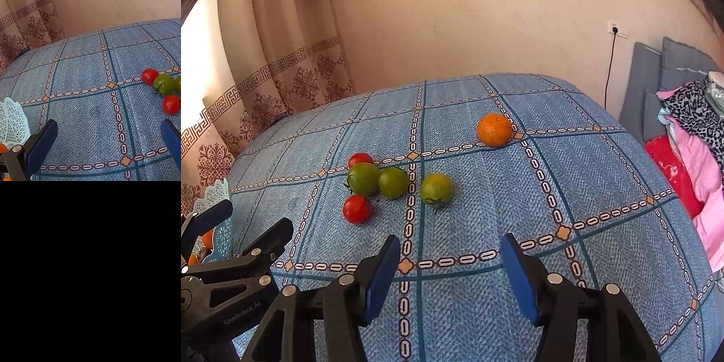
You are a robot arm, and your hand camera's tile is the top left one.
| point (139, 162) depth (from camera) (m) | 0.130 |
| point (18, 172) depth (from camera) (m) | 0.053 |
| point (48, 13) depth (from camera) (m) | 0.847 |
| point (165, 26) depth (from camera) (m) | 0.330 |
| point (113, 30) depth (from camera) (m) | 0.392 |
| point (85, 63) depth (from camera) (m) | 0.287 |
